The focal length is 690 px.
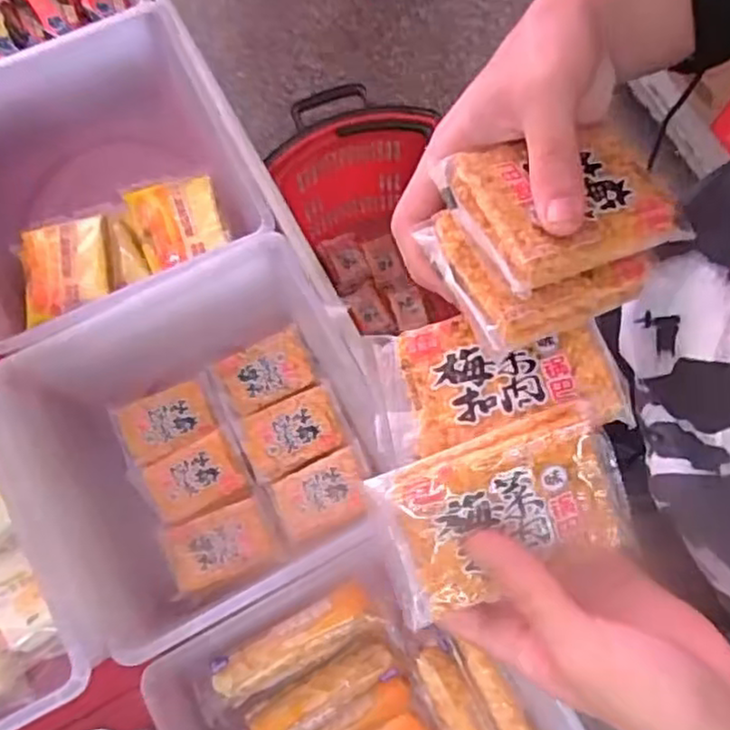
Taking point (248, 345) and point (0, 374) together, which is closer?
point (0, 374)

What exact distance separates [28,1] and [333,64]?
1106 mm

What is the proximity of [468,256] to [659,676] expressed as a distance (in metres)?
0.190

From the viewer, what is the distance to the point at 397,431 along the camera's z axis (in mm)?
329

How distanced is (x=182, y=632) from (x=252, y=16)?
66.47 inches

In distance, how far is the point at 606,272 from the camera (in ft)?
1.043

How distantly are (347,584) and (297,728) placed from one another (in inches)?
5.34

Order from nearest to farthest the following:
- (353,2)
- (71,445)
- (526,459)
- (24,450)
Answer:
(526,459)
(24,450)
(71,445)
(353,2)

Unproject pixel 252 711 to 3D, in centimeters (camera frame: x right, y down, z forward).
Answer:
(-10.4, 32.4, 62.5)

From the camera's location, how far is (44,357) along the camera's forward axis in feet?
2.158

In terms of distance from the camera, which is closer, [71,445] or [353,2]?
[71,445]

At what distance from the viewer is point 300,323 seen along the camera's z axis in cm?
73.8

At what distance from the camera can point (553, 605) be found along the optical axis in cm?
27.8

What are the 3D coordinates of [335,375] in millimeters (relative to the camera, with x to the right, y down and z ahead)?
(-31, 13, 721)

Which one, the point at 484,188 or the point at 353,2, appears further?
the point at 353,2

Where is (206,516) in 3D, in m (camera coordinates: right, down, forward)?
(-0.158, 0.153, 0.686)

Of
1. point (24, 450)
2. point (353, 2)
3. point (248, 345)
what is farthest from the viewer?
point (353, 2)

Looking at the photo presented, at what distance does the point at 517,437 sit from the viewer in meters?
0.291

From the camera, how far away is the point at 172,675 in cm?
58.6

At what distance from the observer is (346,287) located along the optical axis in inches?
57.84

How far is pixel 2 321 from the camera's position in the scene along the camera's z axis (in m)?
0.713

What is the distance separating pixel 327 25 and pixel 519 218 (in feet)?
5.780

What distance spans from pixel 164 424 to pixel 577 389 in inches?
20.53
